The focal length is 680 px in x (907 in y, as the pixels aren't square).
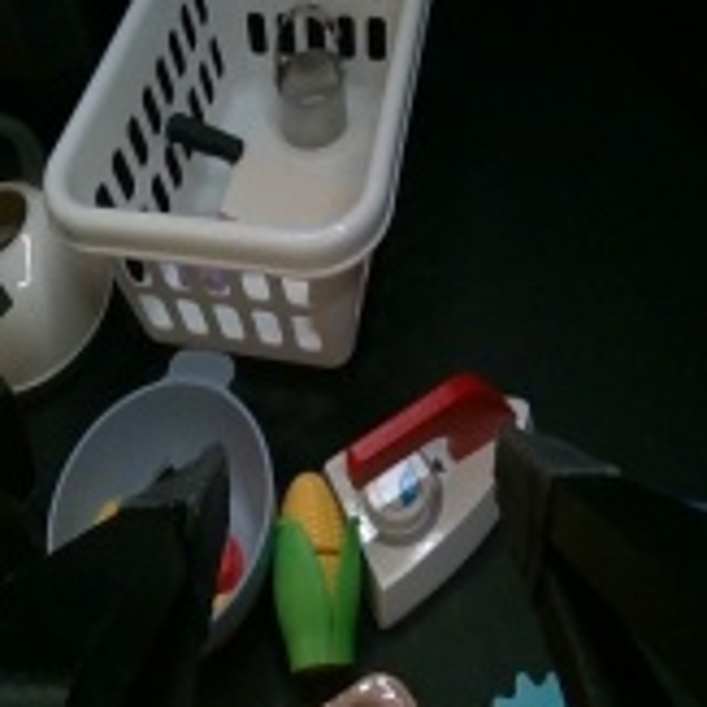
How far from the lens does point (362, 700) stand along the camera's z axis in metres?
0.349

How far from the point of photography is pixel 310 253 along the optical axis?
373 millimetres

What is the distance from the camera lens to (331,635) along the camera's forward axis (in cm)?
35.0

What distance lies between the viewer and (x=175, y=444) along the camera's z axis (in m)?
0.423

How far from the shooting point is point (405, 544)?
37.5 cm

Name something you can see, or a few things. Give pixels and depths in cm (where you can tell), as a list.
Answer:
- white basket (262,106)
- corn cob (318,574): 35.6 cm

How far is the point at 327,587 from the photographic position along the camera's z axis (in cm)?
35.5

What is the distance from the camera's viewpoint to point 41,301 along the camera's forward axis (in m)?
0.468
